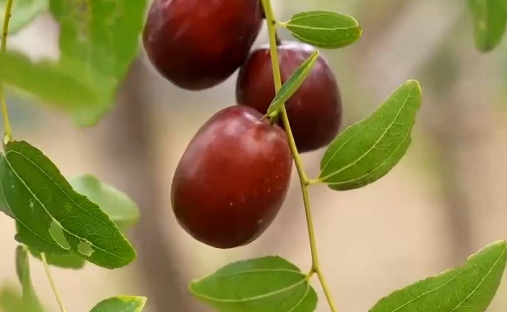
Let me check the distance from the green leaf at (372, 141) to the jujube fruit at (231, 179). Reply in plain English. A string stretched from the green leaf at (372, 141) to the jujube fruit at (231, 179) would measure 3.1 cm.
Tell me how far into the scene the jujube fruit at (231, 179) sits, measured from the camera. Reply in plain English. From where the picture was taken, the jujube fruit at (231, 179) is about 20.2 cm away.
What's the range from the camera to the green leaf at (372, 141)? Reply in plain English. The camera is separated from the green leaf at (372, 141) by 20.8 cm.
